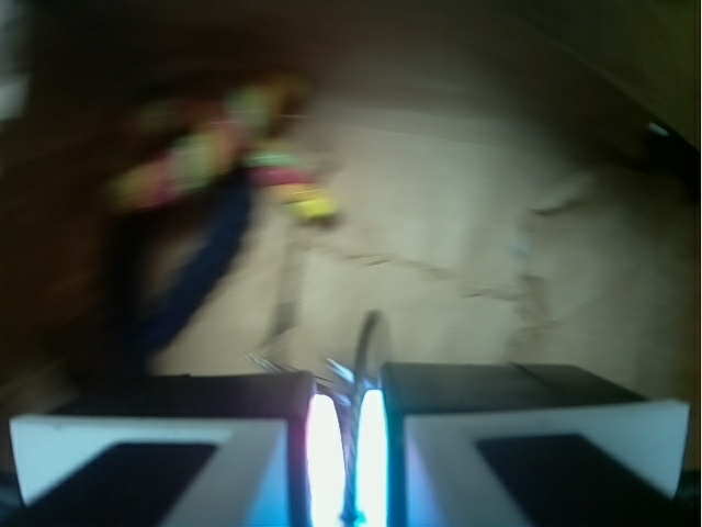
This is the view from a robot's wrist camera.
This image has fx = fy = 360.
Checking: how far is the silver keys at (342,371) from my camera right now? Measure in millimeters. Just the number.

162

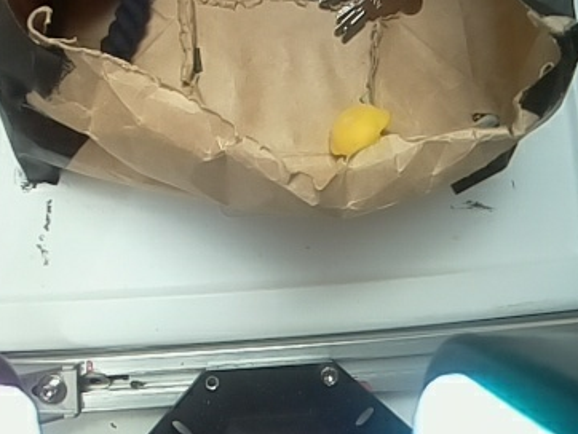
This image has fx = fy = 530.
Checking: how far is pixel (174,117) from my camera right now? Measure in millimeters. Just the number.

165

